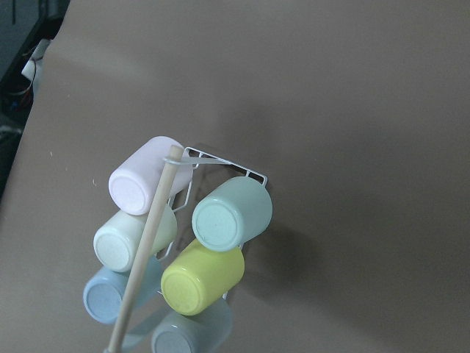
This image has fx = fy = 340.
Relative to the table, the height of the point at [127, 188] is 7 inches.
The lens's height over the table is 18 inches.
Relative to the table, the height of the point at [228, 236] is 6 inches.
